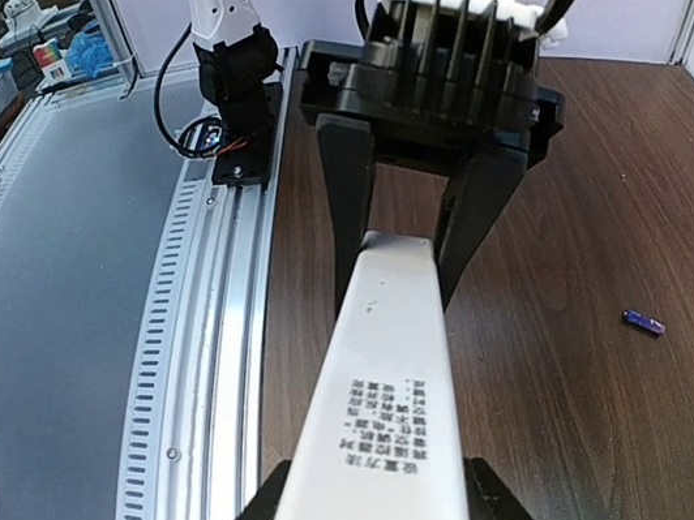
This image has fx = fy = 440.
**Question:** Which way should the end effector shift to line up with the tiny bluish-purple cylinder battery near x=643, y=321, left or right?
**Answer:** right

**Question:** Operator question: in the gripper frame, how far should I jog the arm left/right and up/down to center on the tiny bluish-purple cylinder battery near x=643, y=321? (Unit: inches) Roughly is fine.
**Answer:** right: 10 inches, then down: 5 inches

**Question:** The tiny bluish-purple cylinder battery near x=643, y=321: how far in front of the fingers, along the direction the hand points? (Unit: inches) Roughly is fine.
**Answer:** 9 inches

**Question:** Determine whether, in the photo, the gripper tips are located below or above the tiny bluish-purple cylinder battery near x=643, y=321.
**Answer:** below

